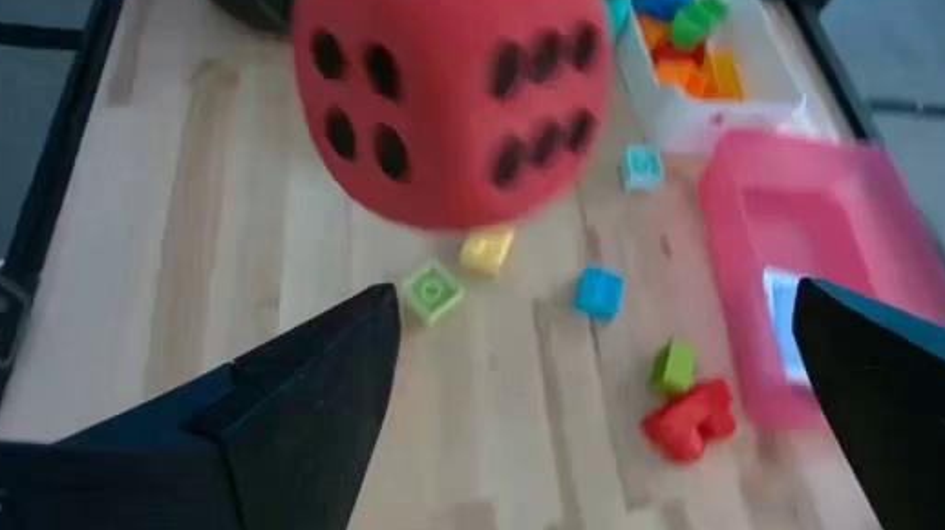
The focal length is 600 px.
<question>To line up with the green die at 434,291, does the gripper go right or left?
1) right
2) left</question>
<answer>2)</answer>
<question>Can you tell me which way the gripper should slide sideways to line up with the yellow block at 477,264?
1) left
2) right</question>
<answer>1)</answer>
<question>Looking at the picture, would you say the blue block at 600,287 is left or right of the green die at 434,291?
1) left
2) right</question>
<answer>2)</answer>
<question>Would the gripper's fingertips be past the green die at 434,291 after a 10 centimetres push forward?
1) No
2) Yes</question>
<answer>1)</answer>
<question>Would a 70 centimetres advance along the gripper axis move the fingertips beyond the level of the yellow block at 477,264?
1) Yes
2) No</question>
<answer>1)</answer>
